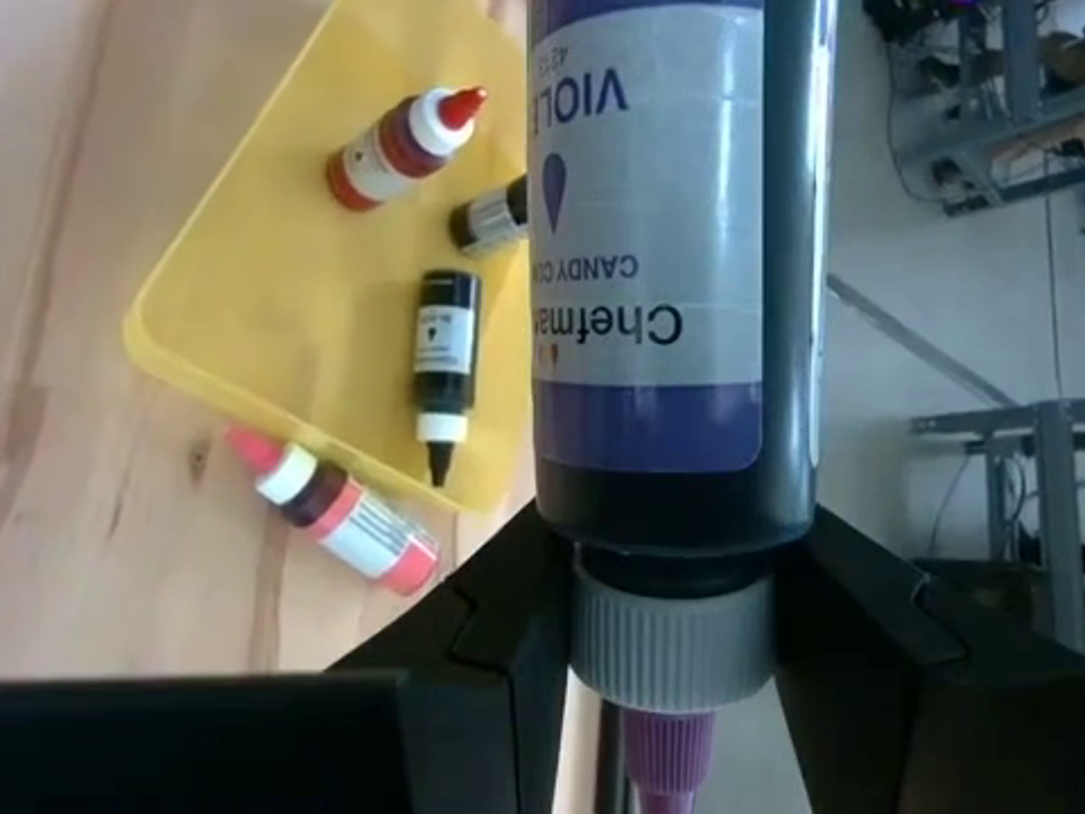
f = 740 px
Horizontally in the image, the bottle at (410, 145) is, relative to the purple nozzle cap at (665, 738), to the left.
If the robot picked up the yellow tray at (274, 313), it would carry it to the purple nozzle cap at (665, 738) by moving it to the right in the frame.
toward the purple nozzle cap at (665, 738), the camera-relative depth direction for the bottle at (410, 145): closer
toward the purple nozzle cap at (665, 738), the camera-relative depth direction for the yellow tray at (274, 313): closer
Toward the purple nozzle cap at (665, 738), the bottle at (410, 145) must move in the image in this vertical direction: down.
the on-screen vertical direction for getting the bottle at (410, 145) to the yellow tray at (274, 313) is down
